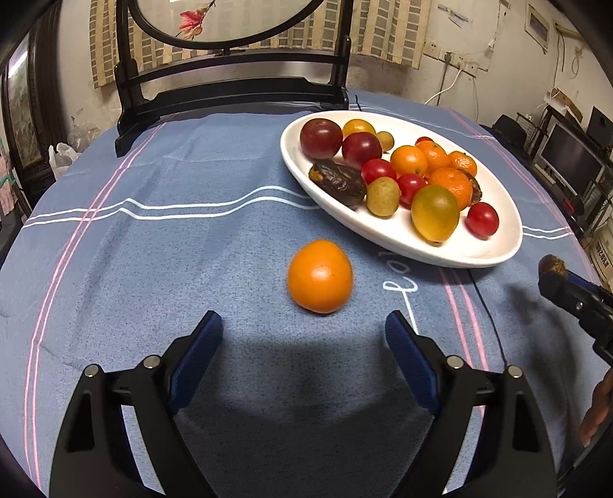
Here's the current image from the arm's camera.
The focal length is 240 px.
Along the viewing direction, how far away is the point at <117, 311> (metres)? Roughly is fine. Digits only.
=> 0.11
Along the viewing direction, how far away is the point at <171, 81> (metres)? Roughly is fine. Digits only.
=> 0.73
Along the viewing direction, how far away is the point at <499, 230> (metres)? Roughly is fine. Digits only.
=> 0.17
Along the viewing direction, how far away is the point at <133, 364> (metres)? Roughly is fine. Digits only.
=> 0.10
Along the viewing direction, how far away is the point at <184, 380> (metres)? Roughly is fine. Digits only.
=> 0.07
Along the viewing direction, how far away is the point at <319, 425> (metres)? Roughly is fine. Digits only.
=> 0.09
